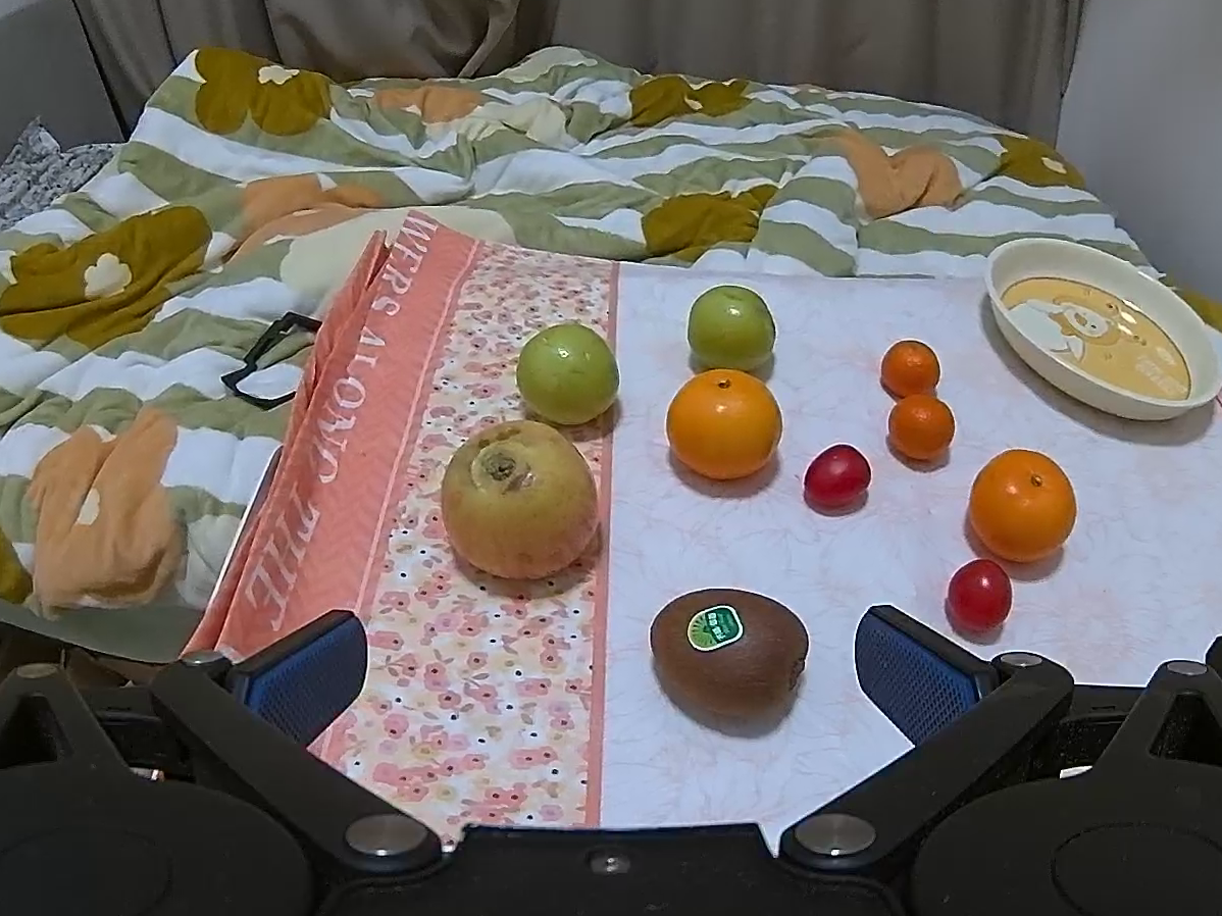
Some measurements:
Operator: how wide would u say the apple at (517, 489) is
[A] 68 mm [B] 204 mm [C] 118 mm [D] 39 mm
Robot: A
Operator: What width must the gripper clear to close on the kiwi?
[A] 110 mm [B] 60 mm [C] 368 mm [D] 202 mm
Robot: B
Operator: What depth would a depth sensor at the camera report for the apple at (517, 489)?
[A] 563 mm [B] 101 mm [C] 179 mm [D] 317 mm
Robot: D
